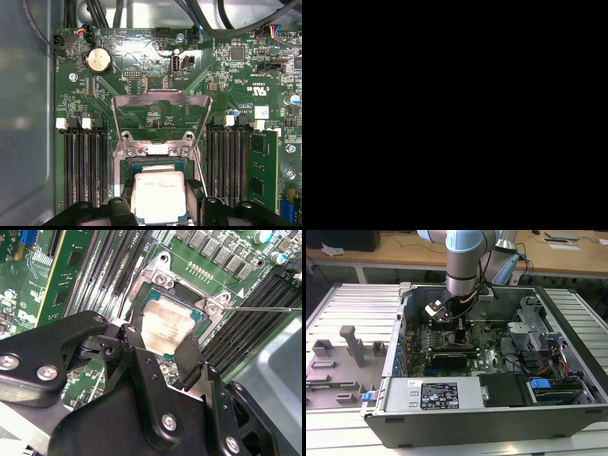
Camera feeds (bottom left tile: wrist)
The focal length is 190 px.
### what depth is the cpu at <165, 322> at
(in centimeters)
The camera is 15.0 cm from the cpu at <165, 322>.

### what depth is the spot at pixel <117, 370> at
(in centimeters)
The camera is 9.9 cm from the spot at pixel <117, 370>.

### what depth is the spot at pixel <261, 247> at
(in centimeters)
The camera is 12.8 cm from the spot at pixel <261, 247>.

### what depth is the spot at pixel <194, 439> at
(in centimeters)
The camera is 6.9 cm from the spot at pixel <194, 439>.

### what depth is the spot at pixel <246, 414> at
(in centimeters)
The camera is 10.1 cm from the spot at pixel <246, 414>.

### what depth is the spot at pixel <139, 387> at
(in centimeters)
The camera is 7.3 cm from the spot at pixel <139, 387>.

